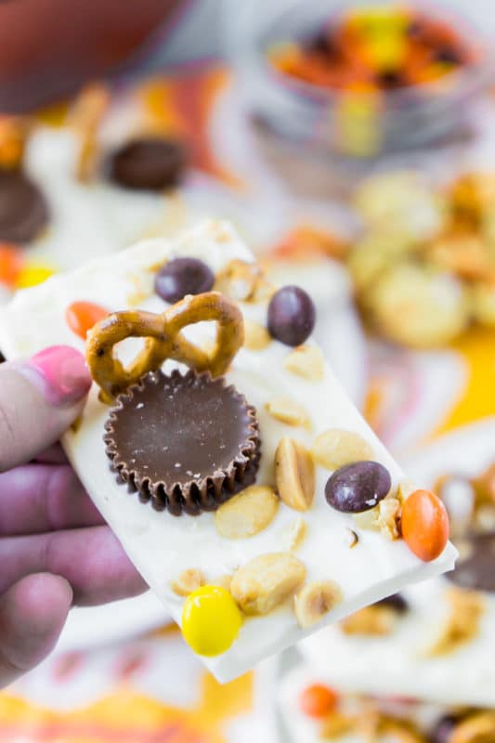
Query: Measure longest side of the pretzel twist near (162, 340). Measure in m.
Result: Best guess, 0.031 m.
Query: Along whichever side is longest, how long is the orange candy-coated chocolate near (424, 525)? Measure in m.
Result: 0.013 m end to end.
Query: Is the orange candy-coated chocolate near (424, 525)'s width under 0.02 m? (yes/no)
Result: Yes.
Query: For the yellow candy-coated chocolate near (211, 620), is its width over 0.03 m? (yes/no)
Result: No.
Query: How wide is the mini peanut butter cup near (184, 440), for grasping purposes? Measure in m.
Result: Around 0.031 m across.
